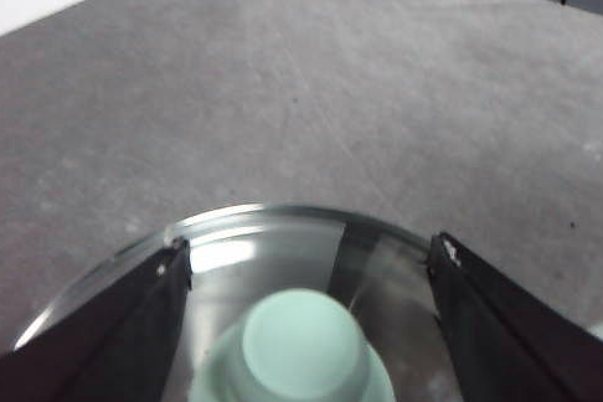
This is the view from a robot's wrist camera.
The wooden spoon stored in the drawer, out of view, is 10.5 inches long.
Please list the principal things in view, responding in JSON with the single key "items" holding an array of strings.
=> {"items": ["knob", "shiny round metal lid", "two gripper fingers", "flat surface"]}
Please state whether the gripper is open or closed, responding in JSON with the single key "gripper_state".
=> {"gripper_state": "open"}
left/right + up/down from the gripper's centerline to the green knob at pixel <303, 354>
=> Roughly 3mm left and 18mm down.
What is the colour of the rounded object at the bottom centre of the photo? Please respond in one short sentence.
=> The object is pale mint green.
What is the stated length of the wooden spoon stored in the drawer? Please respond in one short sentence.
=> The wooden spoon is 10.5 inches long.
